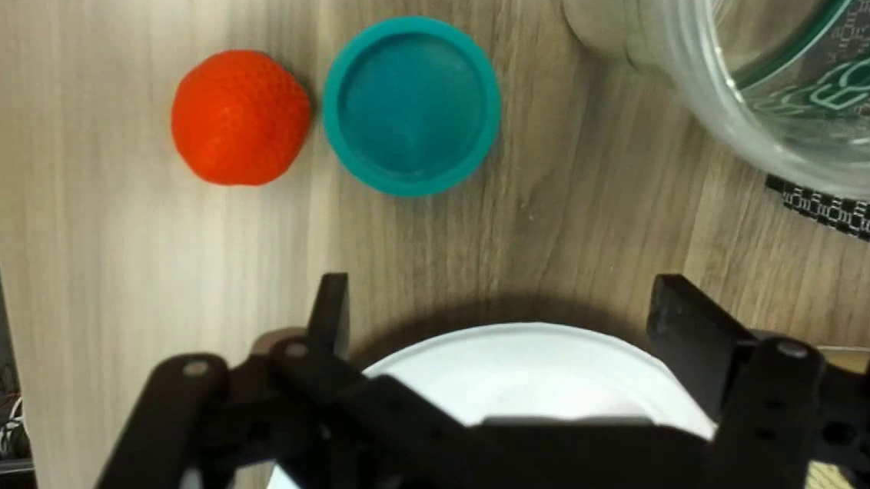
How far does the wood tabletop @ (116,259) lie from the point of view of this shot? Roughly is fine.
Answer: 22 centimetres
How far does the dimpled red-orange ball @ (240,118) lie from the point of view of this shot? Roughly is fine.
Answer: 17 centimetres
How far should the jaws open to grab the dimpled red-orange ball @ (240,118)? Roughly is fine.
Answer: 4 centimetres
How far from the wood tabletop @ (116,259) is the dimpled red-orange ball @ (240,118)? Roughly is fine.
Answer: 10 centimetres
